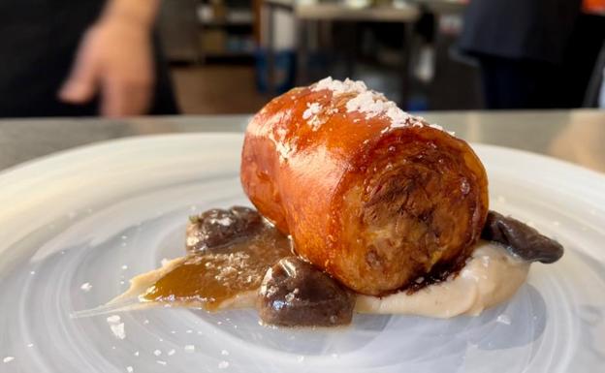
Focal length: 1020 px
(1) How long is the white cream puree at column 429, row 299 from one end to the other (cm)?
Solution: 13.1 centimeters
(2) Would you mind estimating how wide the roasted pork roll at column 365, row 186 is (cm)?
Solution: 5.5 centimeters
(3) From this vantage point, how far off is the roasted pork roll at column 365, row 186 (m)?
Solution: 0.308 meters
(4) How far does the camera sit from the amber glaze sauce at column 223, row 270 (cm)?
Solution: 33.7 centimeters
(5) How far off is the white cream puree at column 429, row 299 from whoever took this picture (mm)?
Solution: 319 millimeters
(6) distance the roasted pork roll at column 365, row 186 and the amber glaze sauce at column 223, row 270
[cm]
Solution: 6.0 centimeters
